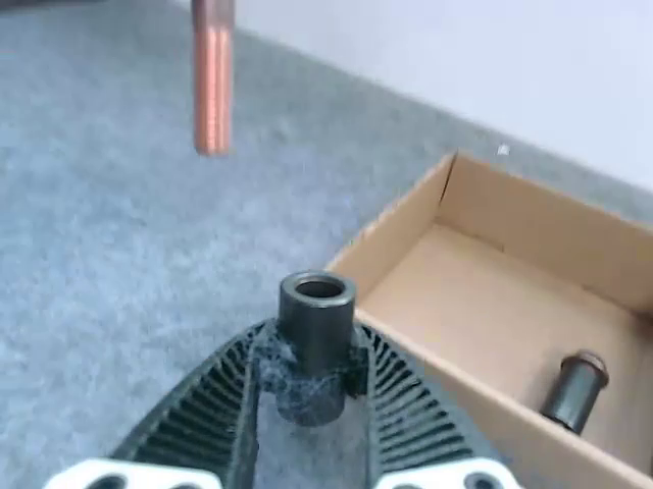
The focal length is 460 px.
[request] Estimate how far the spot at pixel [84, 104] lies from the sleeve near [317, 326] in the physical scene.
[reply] 37.9 centimetres
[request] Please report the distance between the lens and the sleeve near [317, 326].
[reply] 10.3 centimetres
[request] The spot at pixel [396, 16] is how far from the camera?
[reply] 44.4 centimetres
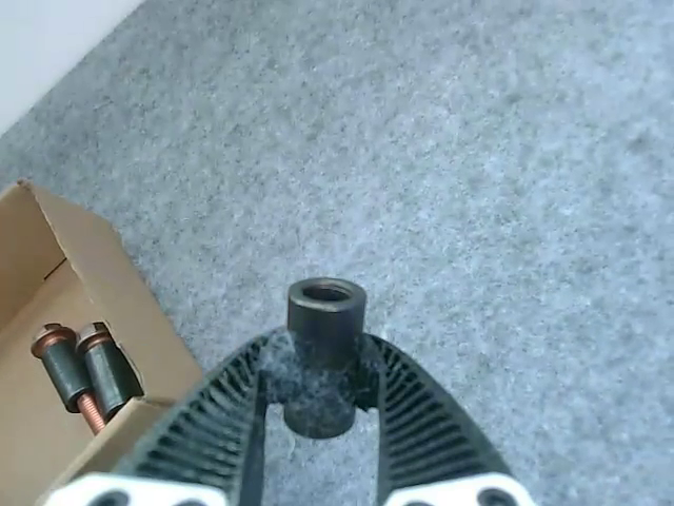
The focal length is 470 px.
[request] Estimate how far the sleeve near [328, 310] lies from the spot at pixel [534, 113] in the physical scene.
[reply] 15.3 centimetres
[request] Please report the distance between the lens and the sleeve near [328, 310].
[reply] 10.1 centimetres
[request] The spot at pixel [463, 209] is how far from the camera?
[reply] 20.3 centimetres
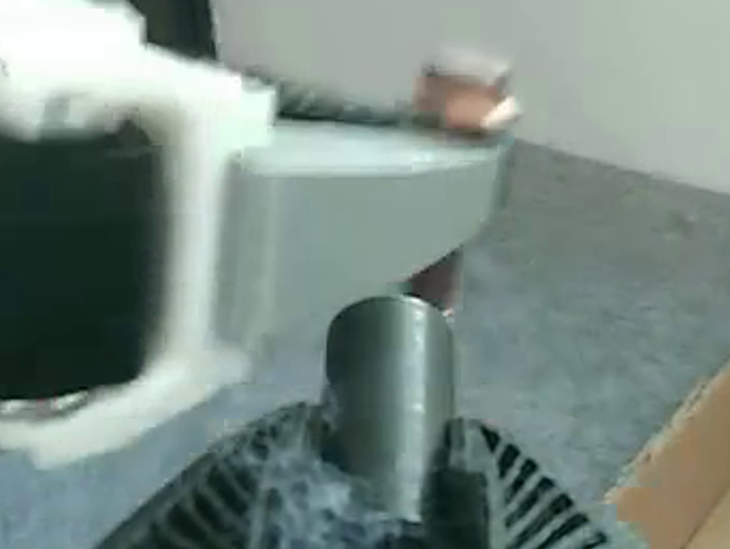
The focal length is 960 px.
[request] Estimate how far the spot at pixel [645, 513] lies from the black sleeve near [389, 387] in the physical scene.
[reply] 16.8 centimetres
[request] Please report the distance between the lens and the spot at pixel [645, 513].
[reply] 25.9 centimetres
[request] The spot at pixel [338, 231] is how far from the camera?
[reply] 11.8 centimetres
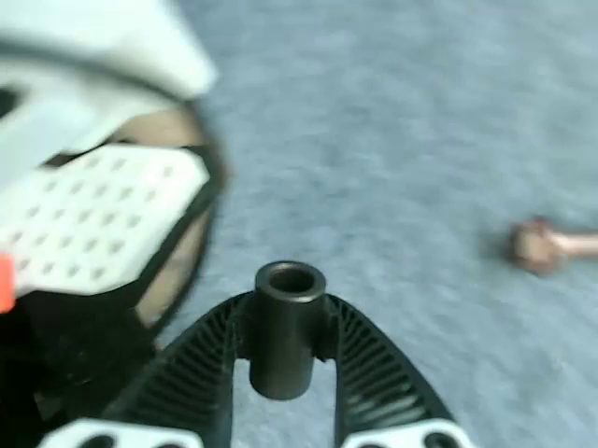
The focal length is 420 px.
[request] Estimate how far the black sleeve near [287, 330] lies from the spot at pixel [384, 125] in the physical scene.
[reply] 8.4 centimetres
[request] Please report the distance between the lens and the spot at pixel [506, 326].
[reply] 14.6 centimetres
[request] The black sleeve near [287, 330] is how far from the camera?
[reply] 10.7 centimetres
